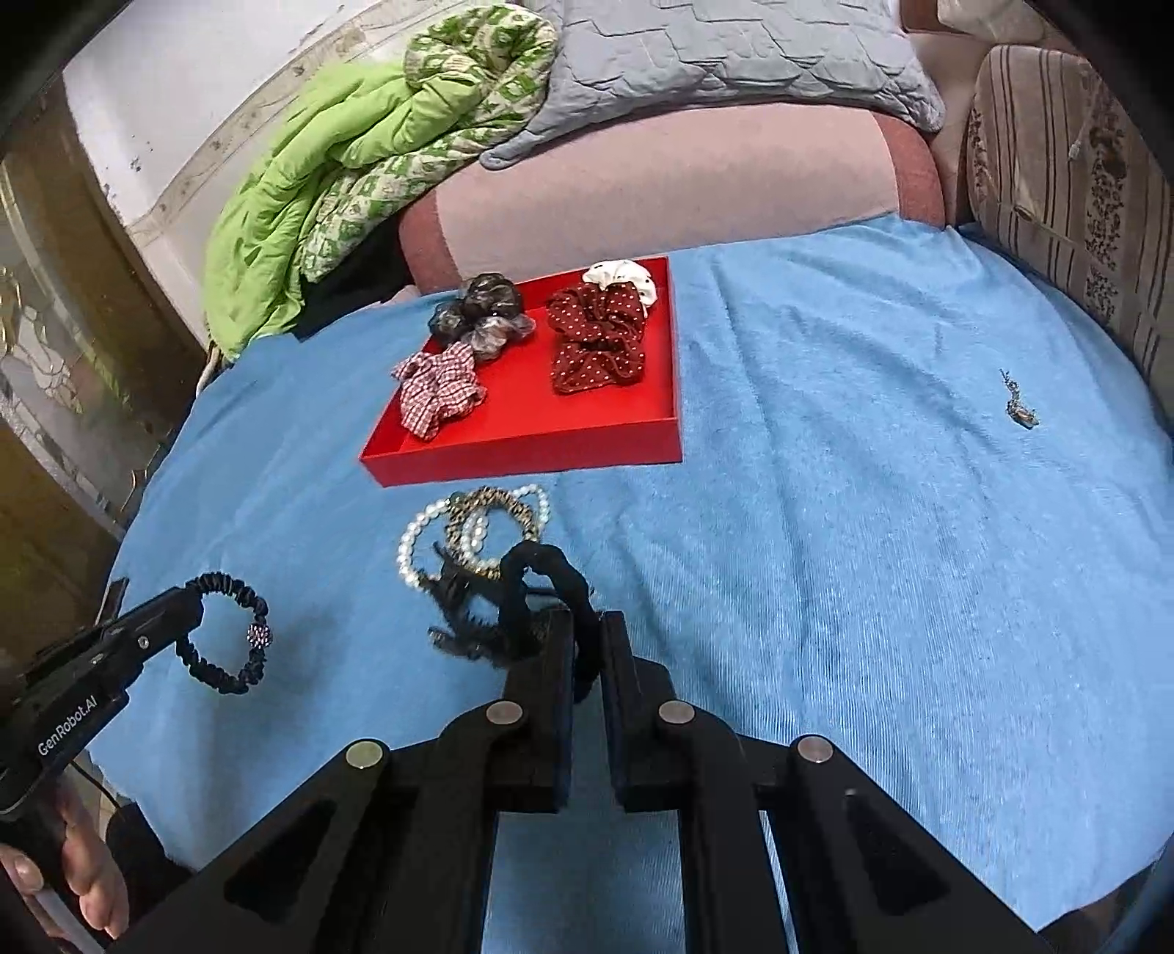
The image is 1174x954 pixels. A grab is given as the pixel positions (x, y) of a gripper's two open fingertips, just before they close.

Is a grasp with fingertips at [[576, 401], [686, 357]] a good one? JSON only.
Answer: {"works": false, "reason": "off_balance"}

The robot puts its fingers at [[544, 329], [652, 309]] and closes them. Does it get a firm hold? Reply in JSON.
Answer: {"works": true}

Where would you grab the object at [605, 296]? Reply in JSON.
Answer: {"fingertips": [[545, 341], [653, 312]]}

